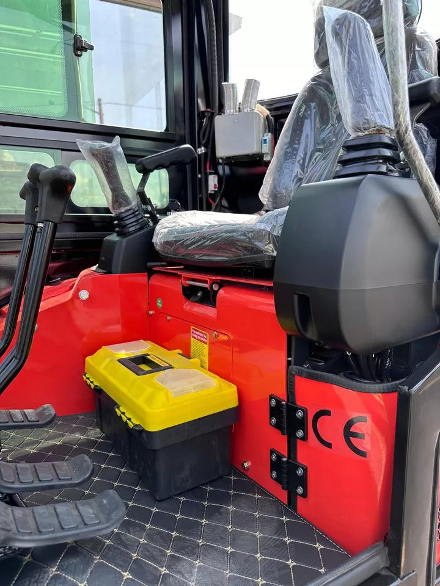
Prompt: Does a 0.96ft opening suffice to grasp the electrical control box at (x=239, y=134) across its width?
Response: Yes.

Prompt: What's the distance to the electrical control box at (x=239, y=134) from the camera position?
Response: 7ft.

